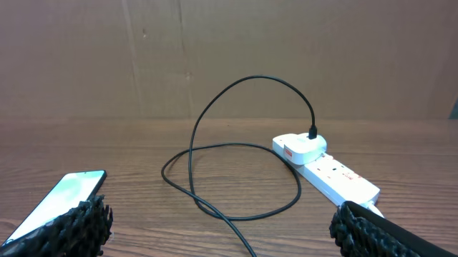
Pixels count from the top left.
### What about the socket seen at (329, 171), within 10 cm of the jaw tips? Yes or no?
no

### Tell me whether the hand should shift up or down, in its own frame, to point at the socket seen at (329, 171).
down

